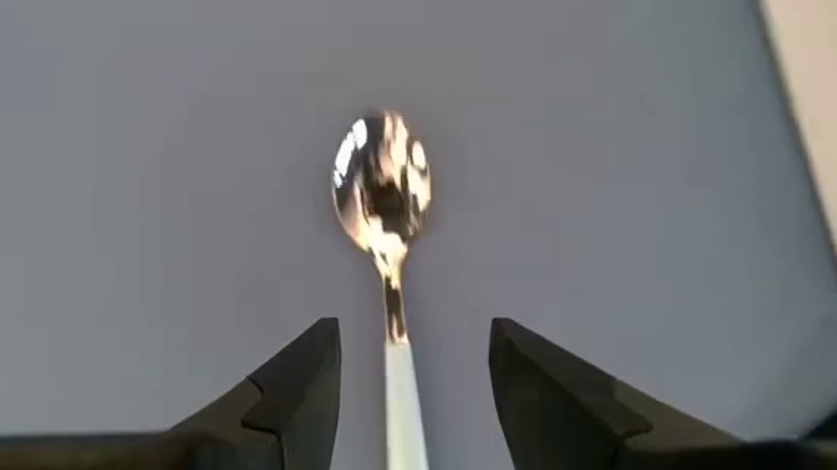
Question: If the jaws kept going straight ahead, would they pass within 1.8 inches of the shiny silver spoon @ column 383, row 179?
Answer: yes

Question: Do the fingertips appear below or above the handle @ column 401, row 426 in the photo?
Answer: above

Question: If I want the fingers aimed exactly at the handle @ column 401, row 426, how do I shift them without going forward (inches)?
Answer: 0.0 inches to the left / 2.2 inches down

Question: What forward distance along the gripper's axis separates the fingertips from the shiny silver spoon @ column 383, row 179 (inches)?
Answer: 2.3 inches

